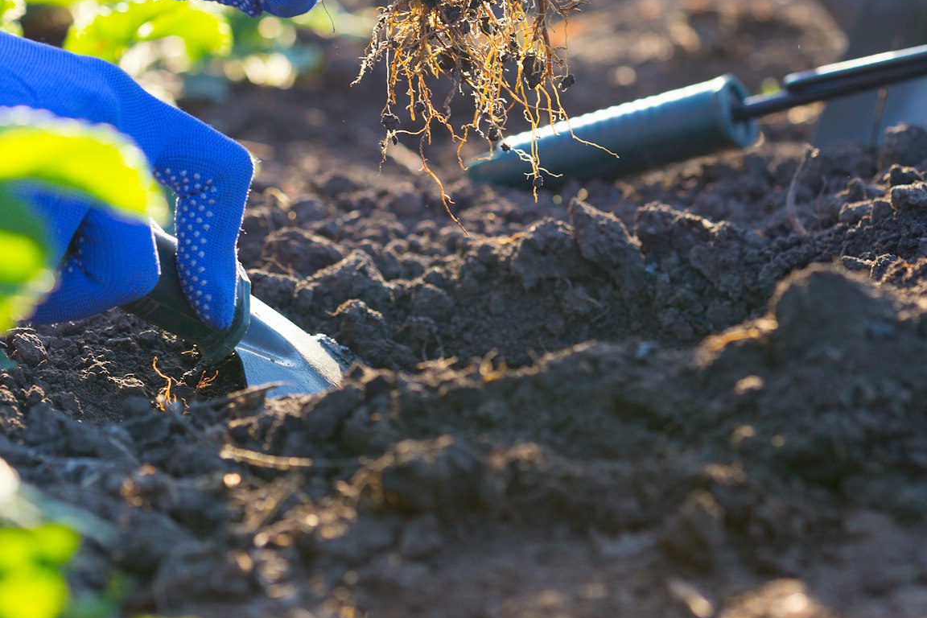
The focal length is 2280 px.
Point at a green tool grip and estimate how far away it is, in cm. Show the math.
Position in the image: (627, 137)
Edges: (466, 172), (752, 121)
Span in the image = sqrt((752 - 466)^2 + (172 - 121)^2) = 291 px
Real span: about 12.0 cm
Distance from the camera = focal length * real span / span in the image = 2280 * 12.0 / 291 = 94.0 cm
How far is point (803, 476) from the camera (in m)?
0.729
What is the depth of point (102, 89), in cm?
80.4
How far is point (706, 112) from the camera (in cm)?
93.3
